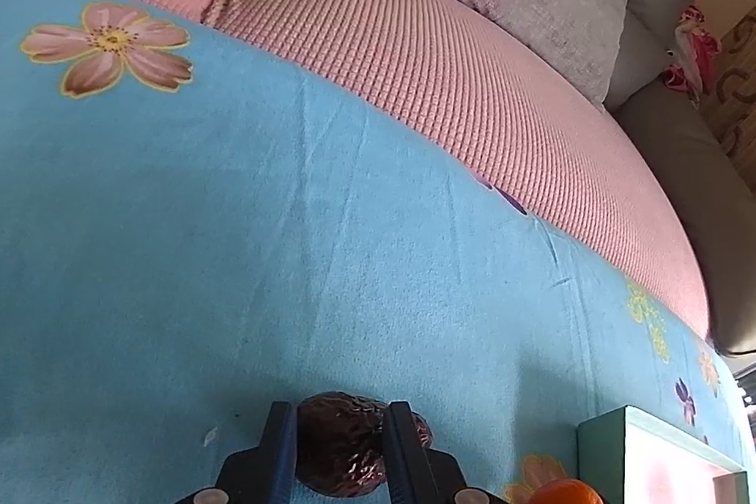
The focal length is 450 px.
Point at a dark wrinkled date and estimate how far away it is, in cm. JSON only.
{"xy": [341, 453], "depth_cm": 12.3}
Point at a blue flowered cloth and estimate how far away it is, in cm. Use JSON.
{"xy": [48, 231], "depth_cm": 12.5}
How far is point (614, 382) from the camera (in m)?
0.25
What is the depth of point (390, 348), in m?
0.17
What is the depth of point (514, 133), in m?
0.35
